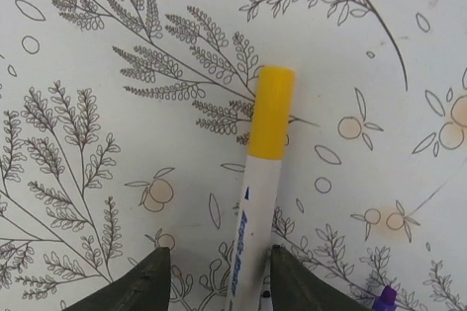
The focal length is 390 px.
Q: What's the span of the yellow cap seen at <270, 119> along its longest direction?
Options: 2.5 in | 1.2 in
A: 1.2 in
